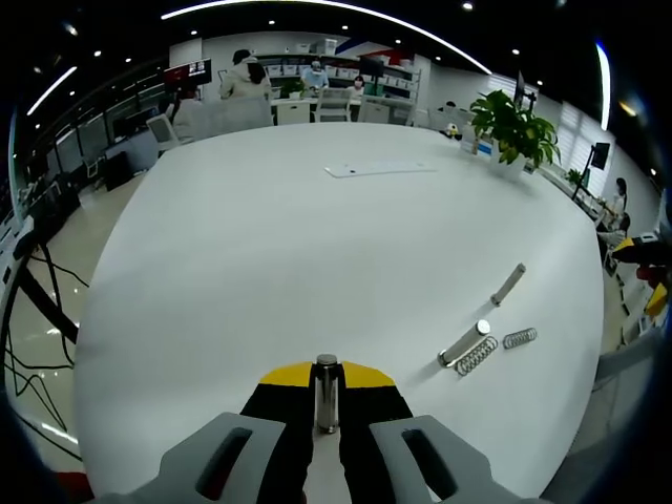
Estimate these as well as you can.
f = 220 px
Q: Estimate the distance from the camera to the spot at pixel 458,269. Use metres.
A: 0.244 m
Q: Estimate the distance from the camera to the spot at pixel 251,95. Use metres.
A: 1.657 m
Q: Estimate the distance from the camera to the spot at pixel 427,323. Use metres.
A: 0.189 m
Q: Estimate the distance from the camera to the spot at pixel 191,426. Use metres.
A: 0.108 m
